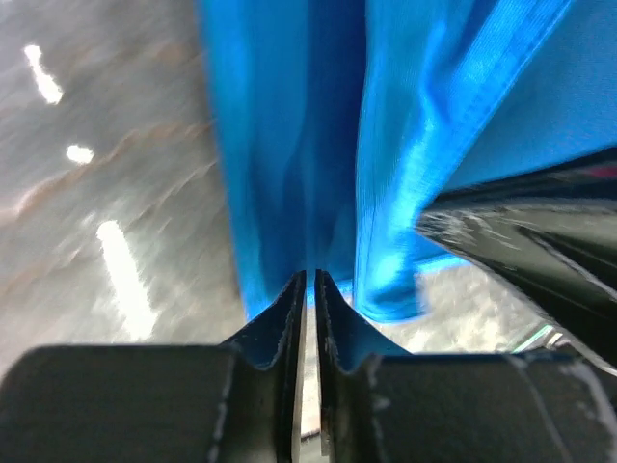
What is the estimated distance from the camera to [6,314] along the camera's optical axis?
11.5 cm

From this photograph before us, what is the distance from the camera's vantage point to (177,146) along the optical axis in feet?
0.322

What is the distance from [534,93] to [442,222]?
6.4 centimetres

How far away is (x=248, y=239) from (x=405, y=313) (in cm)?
10.1

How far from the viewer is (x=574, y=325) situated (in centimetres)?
11.8

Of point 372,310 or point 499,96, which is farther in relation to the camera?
point 372,310

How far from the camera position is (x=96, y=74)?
8.0 centimetres

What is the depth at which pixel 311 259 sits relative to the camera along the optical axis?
0.149m

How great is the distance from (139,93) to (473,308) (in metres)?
0.244

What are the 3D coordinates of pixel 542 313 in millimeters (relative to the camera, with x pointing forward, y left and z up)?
(122, -75, -26)

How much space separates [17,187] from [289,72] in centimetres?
7.2

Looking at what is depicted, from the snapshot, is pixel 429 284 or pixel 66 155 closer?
pixel 66 155

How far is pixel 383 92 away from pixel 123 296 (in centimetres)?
10.7

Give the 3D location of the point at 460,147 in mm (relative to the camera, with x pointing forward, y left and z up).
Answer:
(138, -53, 32)

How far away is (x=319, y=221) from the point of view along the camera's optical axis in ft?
0.444

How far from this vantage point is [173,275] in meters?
0.130

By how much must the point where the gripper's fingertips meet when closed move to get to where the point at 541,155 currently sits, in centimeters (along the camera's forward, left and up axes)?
(1.8, -10.3, 5.3)

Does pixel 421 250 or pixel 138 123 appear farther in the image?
pixel 421 250

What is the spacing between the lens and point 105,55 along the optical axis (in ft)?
0.256

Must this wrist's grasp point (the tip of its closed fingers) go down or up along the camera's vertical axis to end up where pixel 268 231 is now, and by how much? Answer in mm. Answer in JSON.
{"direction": "up", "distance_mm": 19}

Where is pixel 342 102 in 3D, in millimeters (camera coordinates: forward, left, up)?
(107, -8, 37)

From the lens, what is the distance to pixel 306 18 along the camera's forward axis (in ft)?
0.288

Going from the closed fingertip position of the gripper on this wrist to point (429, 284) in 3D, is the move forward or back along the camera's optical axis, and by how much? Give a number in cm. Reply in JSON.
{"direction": "forward", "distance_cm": 5.8}

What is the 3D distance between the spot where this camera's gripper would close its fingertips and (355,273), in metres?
0.022

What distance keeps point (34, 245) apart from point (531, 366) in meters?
0.119

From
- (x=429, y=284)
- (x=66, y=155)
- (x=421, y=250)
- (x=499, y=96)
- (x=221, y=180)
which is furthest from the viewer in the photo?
(x=429, y=284)

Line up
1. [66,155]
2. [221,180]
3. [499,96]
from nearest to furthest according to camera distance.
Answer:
[66,155]
[221,180]
[499,96]
